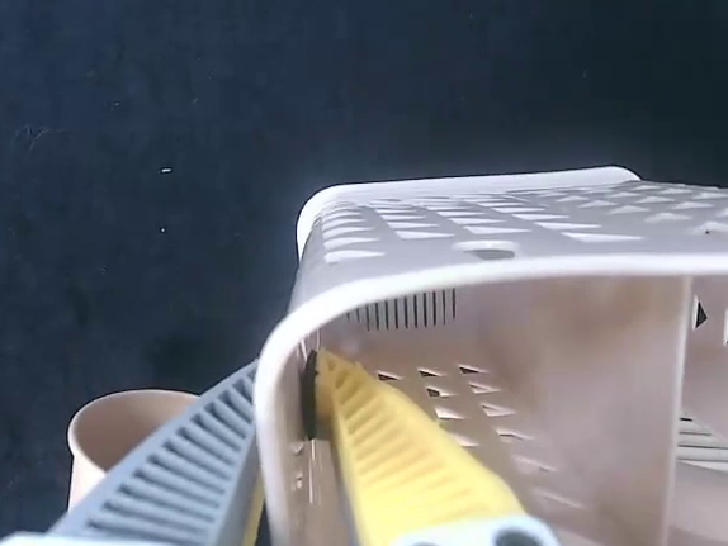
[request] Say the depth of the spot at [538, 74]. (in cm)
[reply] roughly 23.4 centimetres
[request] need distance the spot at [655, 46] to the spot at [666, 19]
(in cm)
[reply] roughly 1.1 centimetres
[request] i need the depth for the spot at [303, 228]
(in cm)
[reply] roughly 23.6 centimetres
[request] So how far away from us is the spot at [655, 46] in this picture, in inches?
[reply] roughly 9.2 inches
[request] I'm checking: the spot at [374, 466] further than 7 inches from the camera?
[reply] no
